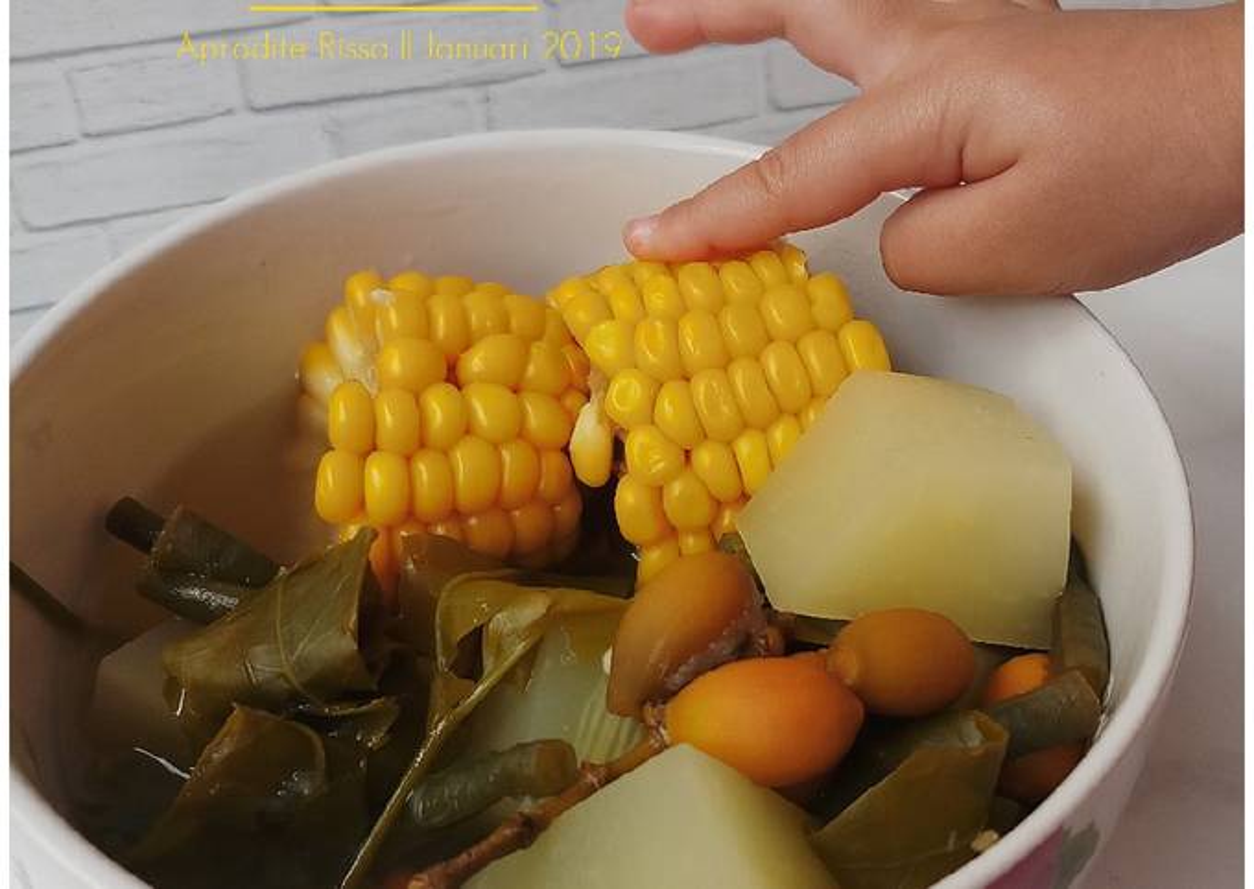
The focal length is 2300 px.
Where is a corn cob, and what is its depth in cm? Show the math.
Location: (703, 386)
Opposite edges: (615, 511), (803, 253)
Span in the image = sqrt((803 - 615)**2 + (511 - 253)**2) = 319 px
Real span ~ 4.8 cm
Depth = focal length * real span / span in the image = 2300 * 4.8 / 319 = 34.6 cm
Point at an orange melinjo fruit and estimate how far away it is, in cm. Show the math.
Location: (768, 718)
Opposite edges: (666, 711), (860, 725)
Span in the image = sqrt((860 - 666)**2 + (725 - 711)**2) = 195 px
Real span ~ 2.5 cm
Depth = focal length * real span / span in the image = 2300 * 2.5 / 195 = 29.5 cm
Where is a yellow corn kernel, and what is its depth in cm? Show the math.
Location: (592, 445)
Opposite edges: (591, 401), (592, 485)
Span in the image = sqrt((592 - 591)**2 + (485 - 401)**2) = 84 px
Real span ~ 1.3 cm
Depth = focal length * real span / span in the image = 2300 * 1.3 / 84 = 35.6 cm
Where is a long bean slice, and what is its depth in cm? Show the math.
Location: (493, 781)
Opposite edges: (410, 808), (574, 755)
Span in the image = sqrt((574 - 410)**2 + (808 - 755)**2) = 172 px
Real span ~ 2.3 cm
Depth = focal length * real span / span in the image = 2300 * 2.3 / 172 = 30.8 cm
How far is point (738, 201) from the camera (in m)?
0.348
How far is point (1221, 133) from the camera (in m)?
0.319
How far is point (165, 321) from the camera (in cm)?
36.3
